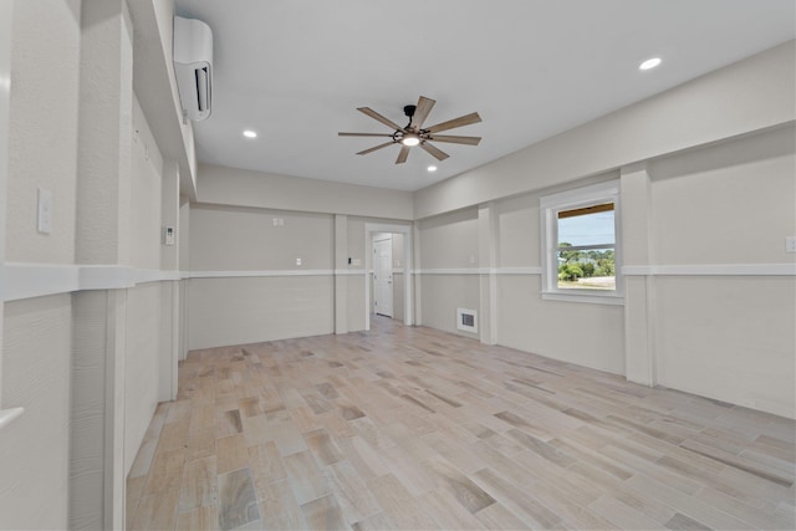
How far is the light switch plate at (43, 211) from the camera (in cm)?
80.3
